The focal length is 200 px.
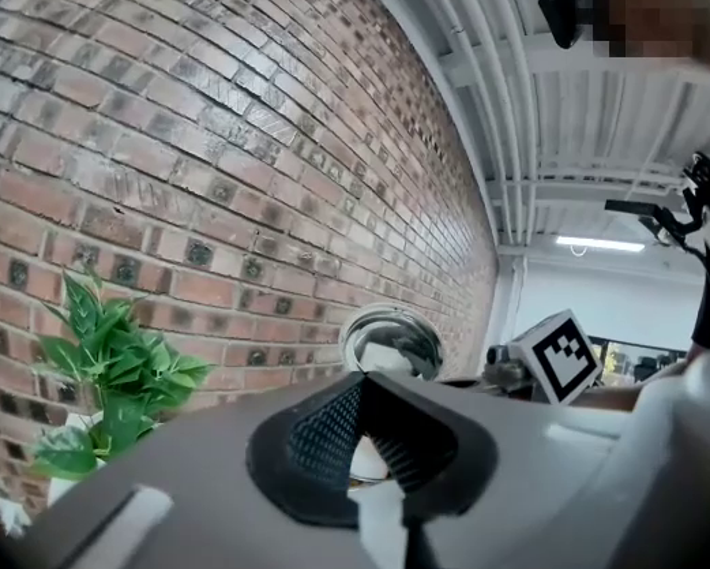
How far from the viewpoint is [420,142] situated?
0.75m

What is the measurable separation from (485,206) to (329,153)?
2069 mm

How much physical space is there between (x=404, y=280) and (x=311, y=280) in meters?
0.44

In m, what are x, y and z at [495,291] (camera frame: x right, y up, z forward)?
(2.499, -0.161, 3.267)

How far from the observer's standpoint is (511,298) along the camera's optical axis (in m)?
3.06

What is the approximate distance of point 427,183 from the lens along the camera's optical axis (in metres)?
0.83

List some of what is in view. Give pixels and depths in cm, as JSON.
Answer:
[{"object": "shiny lid", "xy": [393, 343], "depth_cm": 23.3}]

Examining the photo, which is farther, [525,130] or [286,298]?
[525,130]

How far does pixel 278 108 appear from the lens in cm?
33.4

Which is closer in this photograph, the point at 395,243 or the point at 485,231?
the point at 395,243

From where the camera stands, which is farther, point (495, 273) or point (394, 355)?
point (495, 273)

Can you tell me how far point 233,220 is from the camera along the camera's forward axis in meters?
0.34

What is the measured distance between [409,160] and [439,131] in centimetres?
42.7

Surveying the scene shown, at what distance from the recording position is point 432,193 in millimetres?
892

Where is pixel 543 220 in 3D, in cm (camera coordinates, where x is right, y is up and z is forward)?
(279.0, 88.9, 231.4)

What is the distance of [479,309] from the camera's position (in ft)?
7.56

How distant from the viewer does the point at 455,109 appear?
3.245 feet

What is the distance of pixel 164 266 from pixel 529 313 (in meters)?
4.13
